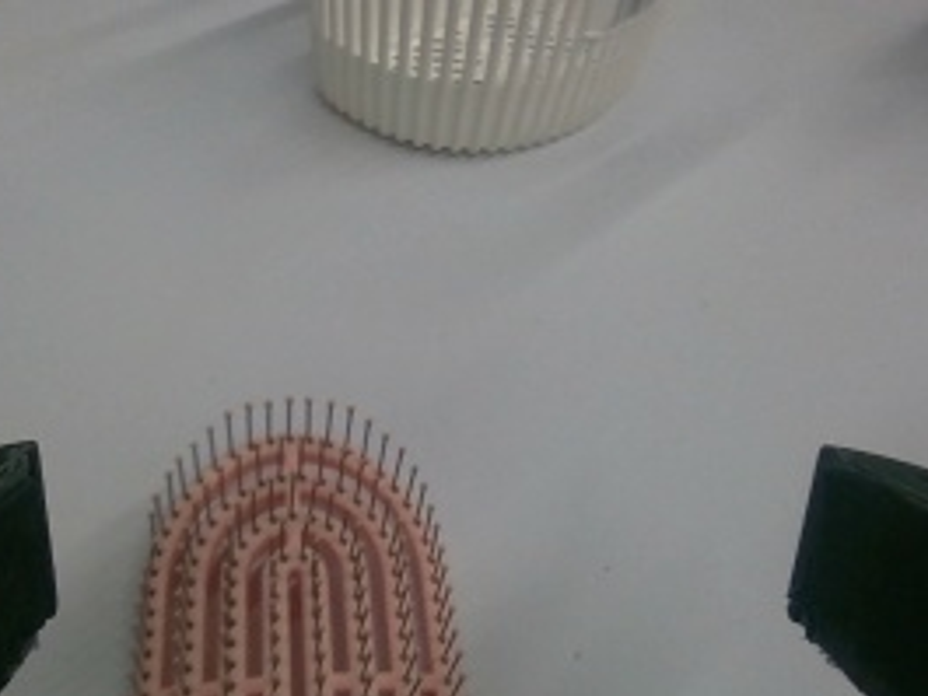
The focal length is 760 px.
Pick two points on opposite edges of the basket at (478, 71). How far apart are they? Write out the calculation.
True span ≈ 12.5 cm
Edges: (316, 76), (632, 76)
Apparent span = 632 - 316 = 316 px
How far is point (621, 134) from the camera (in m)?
0.31
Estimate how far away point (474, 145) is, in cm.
28.9
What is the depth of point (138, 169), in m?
0.28
